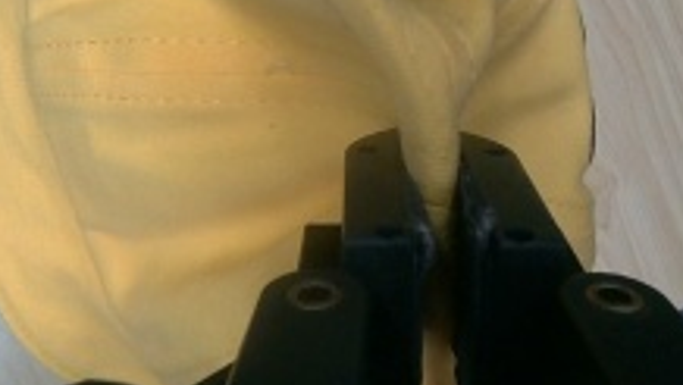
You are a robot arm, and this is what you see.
- nearer to lens (the spot at pixel (383, 270) / the yellow hat seen at (167, 82)): the spot at pixel (383, 270)
- the spot at pixel (308, 302) z-depth: 0.07 meters
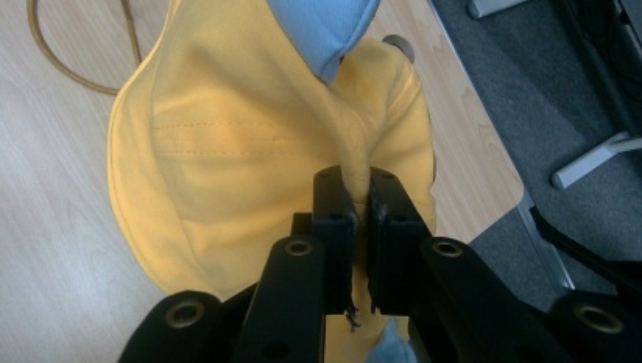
- nearer to lens (the spot at pixel (535, 236) / the yellow hat seen at (246, 140)): the yellow hat seen at (246, 140)
- the spot at pixel (72, 273) z-depth: 0.28 meters
